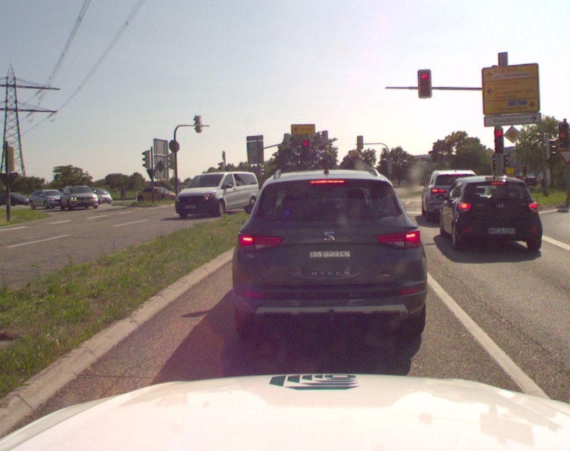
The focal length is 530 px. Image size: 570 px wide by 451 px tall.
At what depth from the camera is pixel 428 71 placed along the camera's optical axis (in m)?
24.4

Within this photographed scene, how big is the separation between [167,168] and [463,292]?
105 ft

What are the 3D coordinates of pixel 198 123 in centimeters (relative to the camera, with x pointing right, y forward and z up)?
(-669, 4093, 789)

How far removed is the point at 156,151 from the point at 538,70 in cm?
2348

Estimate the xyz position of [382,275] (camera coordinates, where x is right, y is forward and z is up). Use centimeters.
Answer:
(83, 448, -41)

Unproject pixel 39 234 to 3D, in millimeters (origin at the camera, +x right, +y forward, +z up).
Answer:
(-7215, 16064, -204)

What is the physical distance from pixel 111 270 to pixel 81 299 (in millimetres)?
2015

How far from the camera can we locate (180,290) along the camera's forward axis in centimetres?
724

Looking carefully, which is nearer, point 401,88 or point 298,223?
point 298,223

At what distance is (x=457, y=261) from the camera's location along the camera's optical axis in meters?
9.16

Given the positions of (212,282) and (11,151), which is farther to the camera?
(11,151)

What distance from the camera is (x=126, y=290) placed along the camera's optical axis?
6732mm

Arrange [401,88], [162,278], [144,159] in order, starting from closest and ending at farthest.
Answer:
[162,278] < [401,88] < [144,159]

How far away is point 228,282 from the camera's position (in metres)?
7.82

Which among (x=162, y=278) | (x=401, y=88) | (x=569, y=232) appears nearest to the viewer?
(x=162, y=278)

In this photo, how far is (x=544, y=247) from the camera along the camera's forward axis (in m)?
10.6

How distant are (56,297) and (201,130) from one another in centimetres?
3610

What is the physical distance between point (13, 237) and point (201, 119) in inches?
1067

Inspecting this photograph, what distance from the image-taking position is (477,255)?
9824mm

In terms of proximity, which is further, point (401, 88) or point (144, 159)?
point (144, 159)

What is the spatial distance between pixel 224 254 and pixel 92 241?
5287 mm

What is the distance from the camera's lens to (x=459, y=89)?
24.5 metres

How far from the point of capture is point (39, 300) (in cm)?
622
